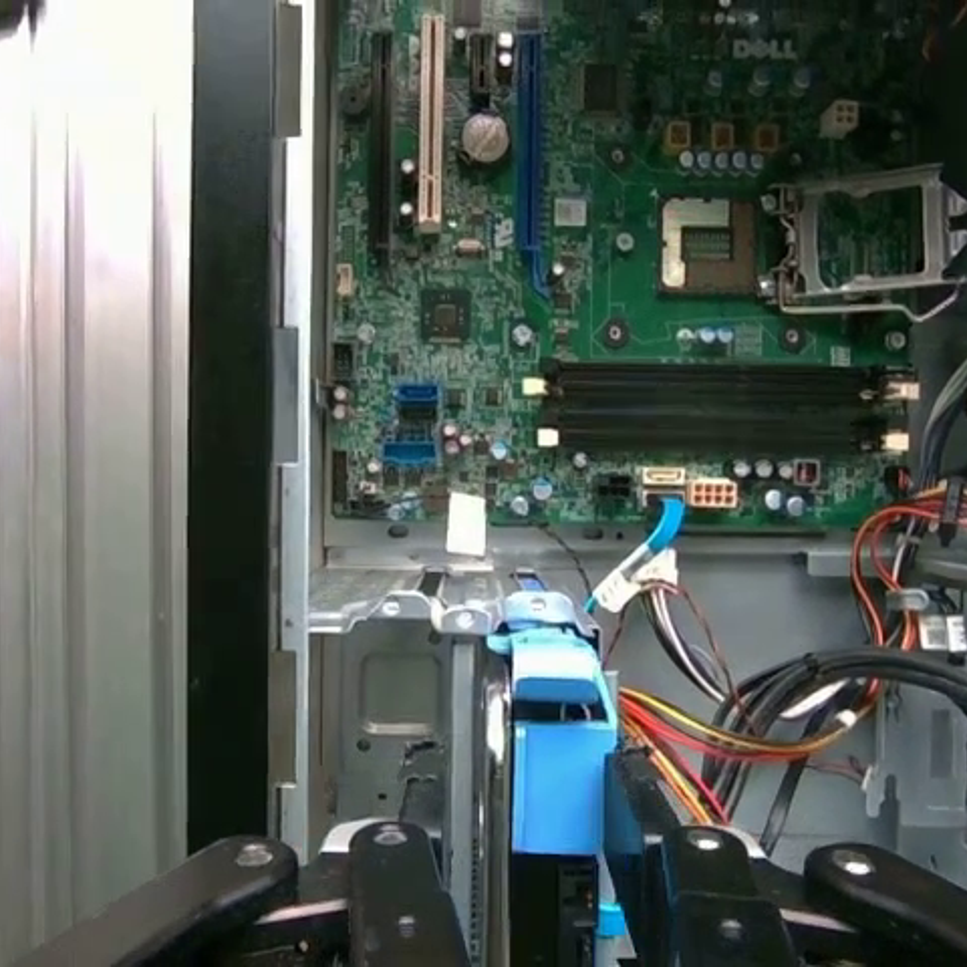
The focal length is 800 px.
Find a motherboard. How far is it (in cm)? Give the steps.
Position in the image: (627, 216)
Edge pixels: (333, 265), (941, 265)
Apparent size = 941 − 333 = 608 px
Real size ≈ 24.4 cm
Depth = focal length × real size ÷ apparent size = 800 × 24.4 ÷ 608 = 32.1 cm
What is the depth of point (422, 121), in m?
0.33
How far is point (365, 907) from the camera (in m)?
0.09
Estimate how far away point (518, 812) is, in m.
0.15
